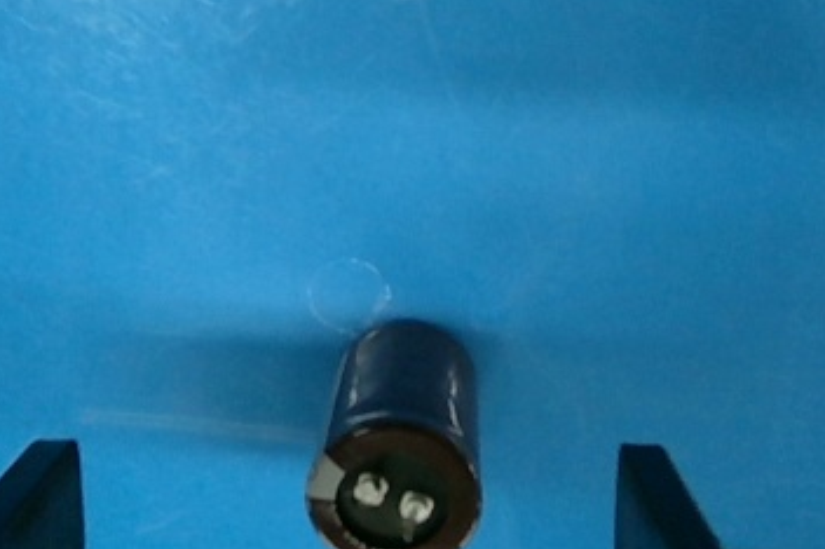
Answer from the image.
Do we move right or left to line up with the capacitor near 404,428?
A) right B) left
A
